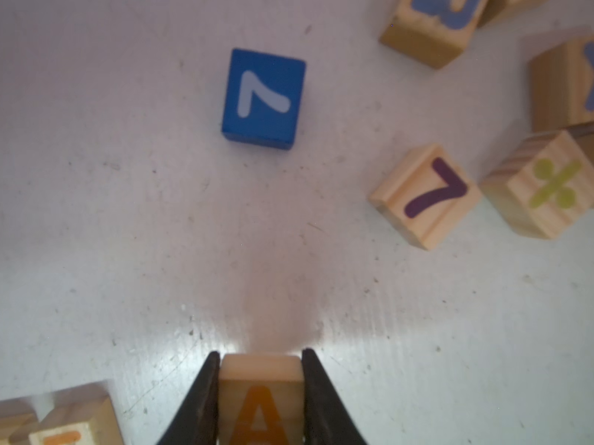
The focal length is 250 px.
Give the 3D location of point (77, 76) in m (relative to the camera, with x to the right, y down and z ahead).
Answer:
(-0.099, -0.061, 0.100)

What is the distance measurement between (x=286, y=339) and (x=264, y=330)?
0.012 m

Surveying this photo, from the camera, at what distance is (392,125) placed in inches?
4.73

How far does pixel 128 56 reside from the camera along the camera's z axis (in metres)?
0.102

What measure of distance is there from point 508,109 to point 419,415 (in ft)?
0.467

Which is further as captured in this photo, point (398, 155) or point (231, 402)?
point (398, 155)

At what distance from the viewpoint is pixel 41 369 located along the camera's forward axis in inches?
4.27

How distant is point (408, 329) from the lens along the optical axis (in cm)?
13.0

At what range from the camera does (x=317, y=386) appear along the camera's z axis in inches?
2.96

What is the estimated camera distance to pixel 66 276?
10.6 centimetres

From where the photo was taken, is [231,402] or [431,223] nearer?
[231,402]

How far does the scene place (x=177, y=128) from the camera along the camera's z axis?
0.353ft

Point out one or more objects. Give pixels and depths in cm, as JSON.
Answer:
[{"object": "table", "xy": [94, 231], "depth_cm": 10.7}, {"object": "block", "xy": [261, 409], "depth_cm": 7.4}]

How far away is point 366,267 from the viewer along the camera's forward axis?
0.410ft

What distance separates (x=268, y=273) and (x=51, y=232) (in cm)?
10.5

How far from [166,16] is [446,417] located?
0.731 ft

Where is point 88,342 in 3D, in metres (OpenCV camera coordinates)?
(-0.103, 0.055, 0.111)
